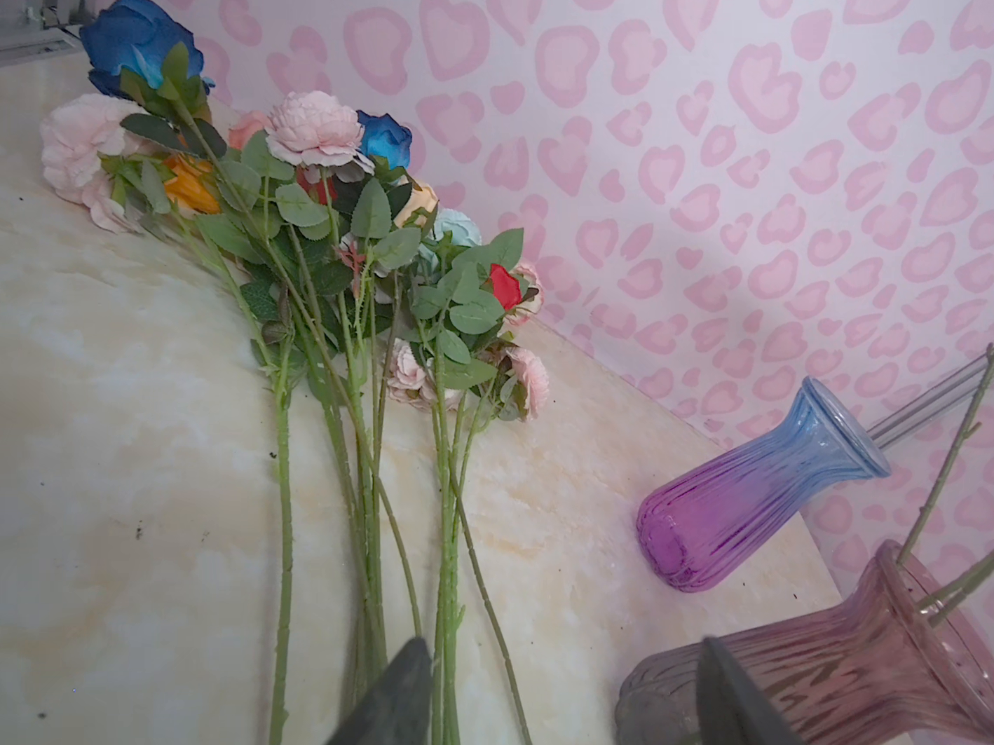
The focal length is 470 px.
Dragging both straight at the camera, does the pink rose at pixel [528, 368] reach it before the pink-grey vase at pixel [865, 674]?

no

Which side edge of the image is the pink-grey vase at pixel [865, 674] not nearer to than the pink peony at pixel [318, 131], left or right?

left

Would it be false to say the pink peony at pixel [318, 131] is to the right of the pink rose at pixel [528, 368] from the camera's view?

yes

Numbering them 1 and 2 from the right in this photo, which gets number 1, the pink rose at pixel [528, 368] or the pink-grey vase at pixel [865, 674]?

the pink-grey vase

